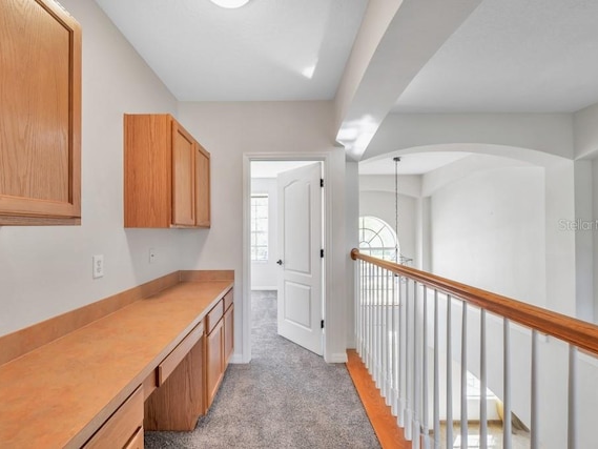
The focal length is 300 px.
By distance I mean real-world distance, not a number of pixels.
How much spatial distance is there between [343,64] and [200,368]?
7.77 feet

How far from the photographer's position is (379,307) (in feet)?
7.75

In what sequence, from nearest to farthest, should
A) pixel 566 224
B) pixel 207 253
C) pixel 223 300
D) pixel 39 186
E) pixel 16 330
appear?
pixel 39 186, pixel 16 330, pixel 223 300, pixel 207 253, pixel 566 224

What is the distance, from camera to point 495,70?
2402mm

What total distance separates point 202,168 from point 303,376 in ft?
6.59

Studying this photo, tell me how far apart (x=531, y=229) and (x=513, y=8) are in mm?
3361

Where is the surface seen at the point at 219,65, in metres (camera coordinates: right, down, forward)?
(-0.61, -1.21, 2.25)

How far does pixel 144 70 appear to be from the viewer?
2.16 meters

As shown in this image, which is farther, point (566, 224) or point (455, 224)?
point (455, 224)

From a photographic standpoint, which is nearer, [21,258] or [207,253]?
[21,258]

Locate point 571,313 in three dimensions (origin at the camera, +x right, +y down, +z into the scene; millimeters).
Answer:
(2825, 929, 3252)

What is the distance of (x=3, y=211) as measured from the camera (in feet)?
2.39

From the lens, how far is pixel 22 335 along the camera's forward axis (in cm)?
112

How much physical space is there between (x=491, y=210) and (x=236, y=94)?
4515mm

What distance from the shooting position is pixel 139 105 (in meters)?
2.07

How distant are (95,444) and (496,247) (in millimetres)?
5505

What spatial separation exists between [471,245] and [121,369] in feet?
19.0

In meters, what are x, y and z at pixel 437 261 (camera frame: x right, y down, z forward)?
(2.96, 0.79, 6.55)

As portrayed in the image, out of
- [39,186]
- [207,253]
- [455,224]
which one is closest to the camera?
[39,186]

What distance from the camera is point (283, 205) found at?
368 cm

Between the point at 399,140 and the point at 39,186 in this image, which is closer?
the point at 39,186

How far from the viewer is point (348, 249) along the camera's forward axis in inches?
122

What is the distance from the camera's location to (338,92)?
2.55 meters
